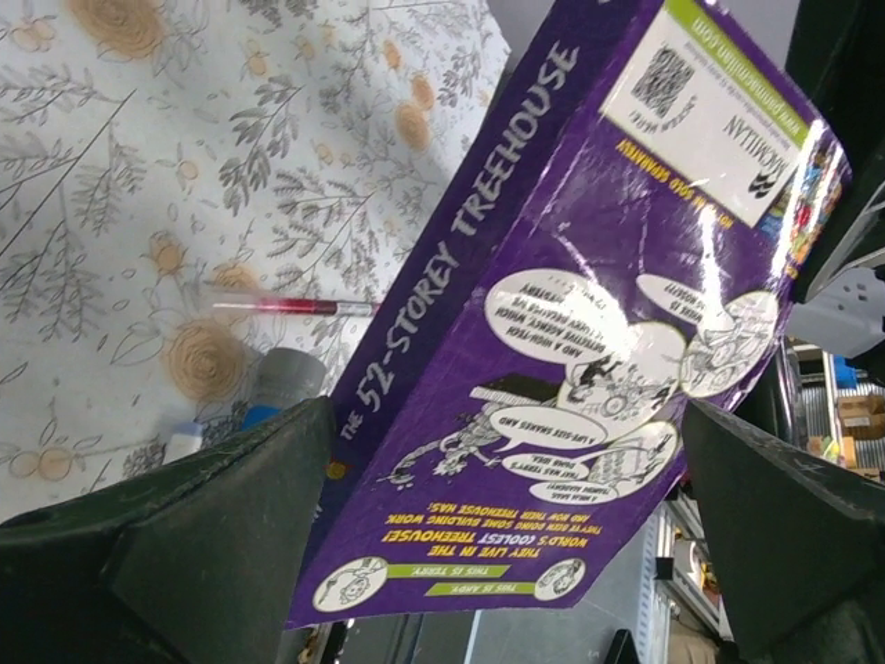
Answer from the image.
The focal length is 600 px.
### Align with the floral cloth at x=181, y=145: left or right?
left

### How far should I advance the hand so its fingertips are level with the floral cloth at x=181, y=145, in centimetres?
18.5

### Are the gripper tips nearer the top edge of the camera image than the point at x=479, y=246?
no

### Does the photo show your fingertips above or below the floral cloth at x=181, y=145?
below

